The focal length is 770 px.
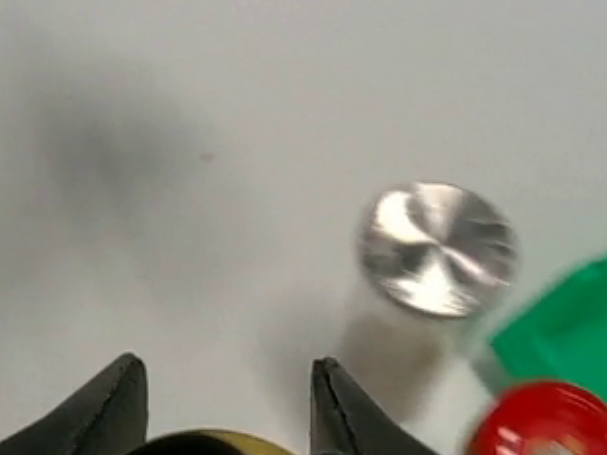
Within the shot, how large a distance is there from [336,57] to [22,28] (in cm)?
25.4

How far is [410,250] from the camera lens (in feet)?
1.105

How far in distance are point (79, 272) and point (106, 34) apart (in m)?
0.221

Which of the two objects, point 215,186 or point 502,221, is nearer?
point 502,221

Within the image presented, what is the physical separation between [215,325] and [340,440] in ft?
1.267

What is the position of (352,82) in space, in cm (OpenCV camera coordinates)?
(3.7, -11.0, 60.0)

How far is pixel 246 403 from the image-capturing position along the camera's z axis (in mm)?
452

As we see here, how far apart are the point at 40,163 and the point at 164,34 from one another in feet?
0.506

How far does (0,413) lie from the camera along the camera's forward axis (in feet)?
1.438

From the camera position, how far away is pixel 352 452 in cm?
9.4

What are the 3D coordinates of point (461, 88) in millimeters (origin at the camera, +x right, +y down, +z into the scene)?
(120, -105, 601)

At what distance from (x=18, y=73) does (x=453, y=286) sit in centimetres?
41.1

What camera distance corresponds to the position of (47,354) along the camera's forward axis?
46.2cm

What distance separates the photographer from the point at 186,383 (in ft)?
1.498

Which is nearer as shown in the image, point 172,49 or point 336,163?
point 336,163

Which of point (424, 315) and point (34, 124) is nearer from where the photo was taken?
point (424, 315)

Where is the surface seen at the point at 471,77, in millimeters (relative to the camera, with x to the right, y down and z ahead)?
(129, -115, 609)

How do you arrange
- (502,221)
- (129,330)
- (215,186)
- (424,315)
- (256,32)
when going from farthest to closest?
(256,32) > (215,186) > (129,330) > (502,221) > (424,315)

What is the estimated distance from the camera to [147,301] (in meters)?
0.486

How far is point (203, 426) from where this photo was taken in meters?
0.443

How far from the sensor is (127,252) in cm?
50.5

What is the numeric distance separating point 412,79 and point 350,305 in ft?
0.676

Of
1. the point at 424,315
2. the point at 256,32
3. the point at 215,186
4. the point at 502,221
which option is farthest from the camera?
the point at 256,32
